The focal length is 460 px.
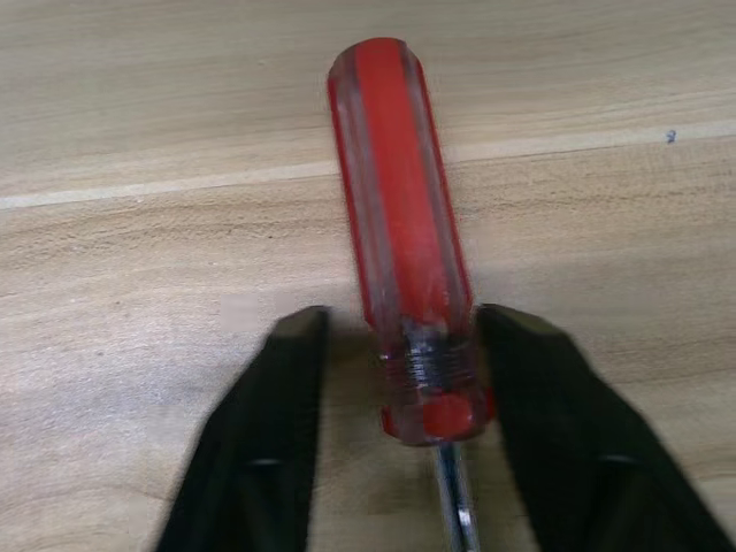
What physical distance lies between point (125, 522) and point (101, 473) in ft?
0.04

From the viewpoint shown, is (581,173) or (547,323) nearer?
(547,323)

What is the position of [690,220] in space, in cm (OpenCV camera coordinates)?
(8.2, -1.5, 11.5)

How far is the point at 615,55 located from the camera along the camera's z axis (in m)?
0.13

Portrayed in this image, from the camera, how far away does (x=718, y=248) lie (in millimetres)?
113

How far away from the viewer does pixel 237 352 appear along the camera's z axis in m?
0.11

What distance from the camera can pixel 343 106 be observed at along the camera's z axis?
11.0 centimetres

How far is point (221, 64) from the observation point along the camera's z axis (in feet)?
0.43

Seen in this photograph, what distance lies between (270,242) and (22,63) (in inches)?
3.92

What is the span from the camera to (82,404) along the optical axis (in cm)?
11.1

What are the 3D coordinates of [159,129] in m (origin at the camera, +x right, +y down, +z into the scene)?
(-0.060, -0.043, 0.129)

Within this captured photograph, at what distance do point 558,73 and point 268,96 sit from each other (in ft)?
0.27

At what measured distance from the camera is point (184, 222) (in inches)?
4.76

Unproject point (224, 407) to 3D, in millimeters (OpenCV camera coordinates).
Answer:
(-23, 21, 74)

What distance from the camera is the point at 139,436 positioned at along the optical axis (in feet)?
0.36

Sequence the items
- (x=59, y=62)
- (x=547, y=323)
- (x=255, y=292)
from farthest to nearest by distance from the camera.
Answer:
(x=59, y=62) > (x=255, y=292) > (x=547, y=323)

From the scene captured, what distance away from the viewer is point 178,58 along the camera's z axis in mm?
134

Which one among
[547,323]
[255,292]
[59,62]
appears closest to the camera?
[547,323]

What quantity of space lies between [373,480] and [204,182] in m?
0.09

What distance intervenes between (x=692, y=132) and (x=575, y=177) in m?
0.04

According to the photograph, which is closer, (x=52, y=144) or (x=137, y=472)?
(x=137, y=472)

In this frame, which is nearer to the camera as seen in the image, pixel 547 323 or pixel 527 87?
pixel 547 323

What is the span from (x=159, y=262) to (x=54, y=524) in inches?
2.59
